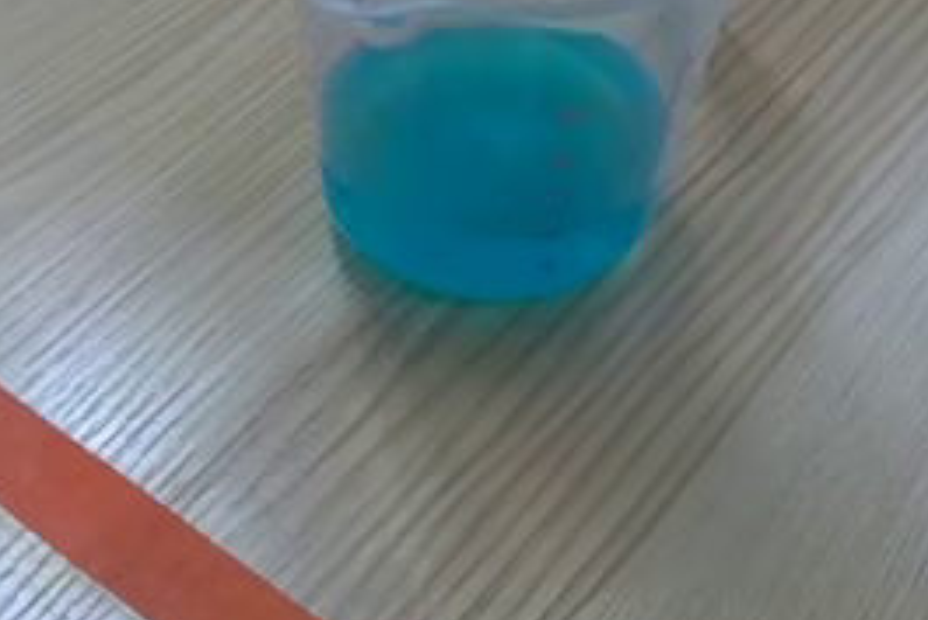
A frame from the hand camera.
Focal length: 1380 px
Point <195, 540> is 0.000 metres above the table.
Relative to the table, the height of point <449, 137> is 0.048 metres.
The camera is 0.221 metres above the table.
